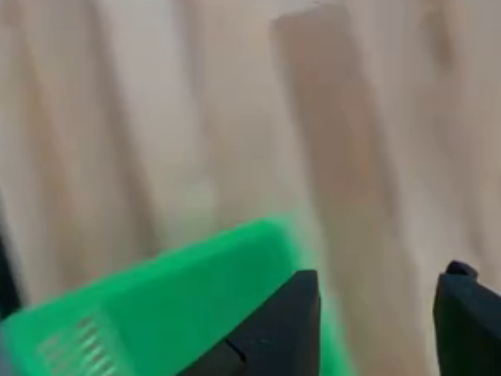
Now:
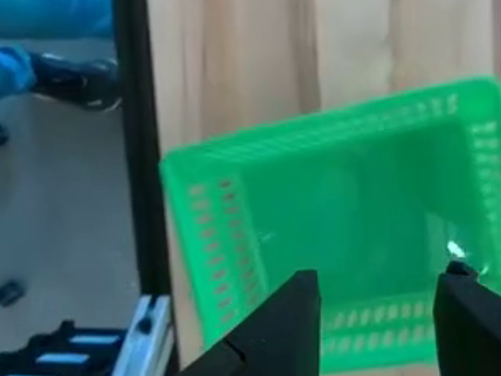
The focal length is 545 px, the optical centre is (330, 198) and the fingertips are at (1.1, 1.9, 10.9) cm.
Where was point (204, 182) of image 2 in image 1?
[57, 332]
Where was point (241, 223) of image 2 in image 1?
[105, 353]
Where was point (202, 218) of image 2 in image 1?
[57, 366]
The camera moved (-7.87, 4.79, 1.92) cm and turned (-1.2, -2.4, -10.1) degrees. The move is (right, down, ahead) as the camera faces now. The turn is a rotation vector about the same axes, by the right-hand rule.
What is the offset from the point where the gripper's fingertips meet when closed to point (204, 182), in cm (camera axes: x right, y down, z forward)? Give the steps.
In image 1: (57, 332)
Lens distortion: small
Corrected for the turn = (57, 332) rotated by (1.2, 2.4, 10.1) degrees = (68, 271)
Disparity in x = 68 − 204 = -136 px
Pixels from centre = 68 − 330 = -262 px
Depth = (focal length × move right − pixels from centre × move ahead) ÷ disparity = (545 × (-7.87) − (-262) × 1.92) ÷ (-136) = (-4289.15 − (-503.04)) ÷ (-136) = -3786.11 ÷ (-136) = 27.8 cm
Right of the camera = (x − centre x) × depth ÷ focal length = (204 − 330) × 27.8 ÷ 545 = -6.4 cm
Down from the camera = (y − centre y) × depth ÷ focal length = (182 − 198) × 27.8 ÷ 545 = -0.8 cm
Offset = (right, down, depth) − fingertips = (-6.4, -0.8, 27.8) − (1.1, 1.9, 10.9) = (-7.5, -2.7, 16.9) cm
Between the fingers? no
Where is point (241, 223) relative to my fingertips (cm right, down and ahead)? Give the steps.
In image 1: (105, 353)
Lens distortion: small
Corrected for the turn = (105, 353) rotated by (1.2, 2.4, 10.1) degrees = (110, 299)
Disparity in x = 110 − 241 = -131 px
Pixels from centre = 110 − 330 = -220 px
Depth = (focal length × move right − pixels from centre × move ahead) ÷ disparity = (545 × (-7.87) − (-220) × 1.92) ÷ (-131) = (-4289.15 − (-422.4)) ÷ (-131) = -3866.75 ÷ (-131) = 29.5 cm
Right of the camera = (x − centre x) × depth ÷ focal length = (241 − 330) × 29.5 ÷ 545 = -4.8 cm
Down from the camera = (y − centre y) × depth ÷ focal length = (223 − 198) × 29.5 ÷ 545 = 1.4 cm
Offset = (right, down, depth) − fingertips = (-4.8, 1.4, 29.5) − (1.1, 1.9, 10.9) = (-5.9, -0.5, 18.6) cm
Between the fingers? no
